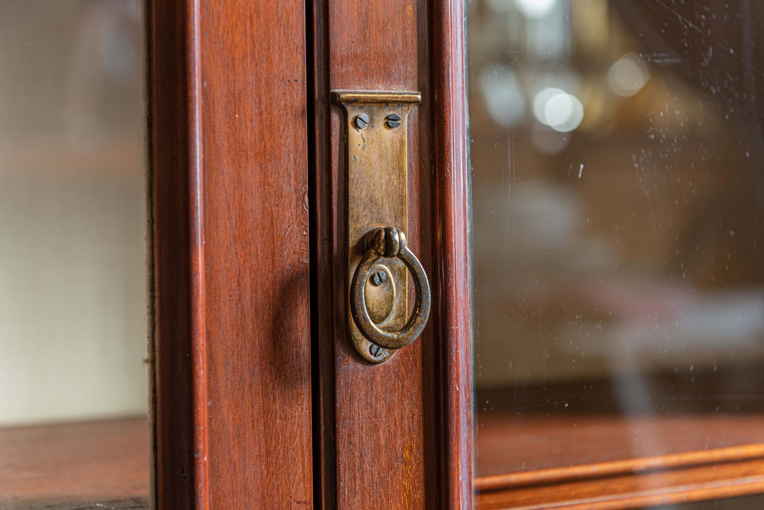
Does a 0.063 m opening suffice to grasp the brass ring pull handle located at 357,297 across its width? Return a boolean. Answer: True
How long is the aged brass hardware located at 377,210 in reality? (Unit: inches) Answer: 3.8 in.
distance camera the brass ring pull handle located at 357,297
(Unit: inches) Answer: 9.4 in.
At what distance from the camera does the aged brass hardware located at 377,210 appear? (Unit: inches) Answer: 9.8 in.
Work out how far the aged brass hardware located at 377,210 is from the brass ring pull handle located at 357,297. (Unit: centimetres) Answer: 3.3 cm.
